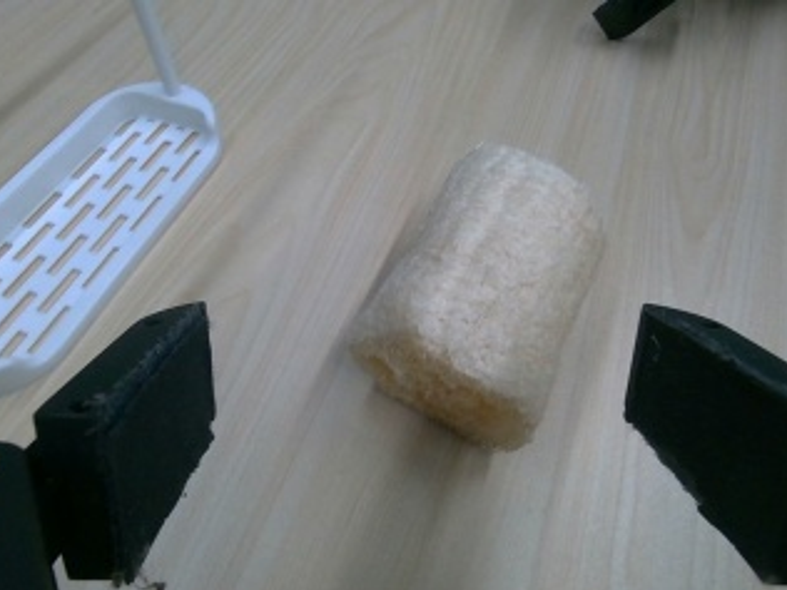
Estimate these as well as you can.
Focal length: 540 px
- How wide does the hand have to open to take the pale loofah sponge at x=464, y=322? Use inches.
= 2.0
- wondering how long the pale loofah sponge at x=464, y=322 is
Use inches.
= 3.4
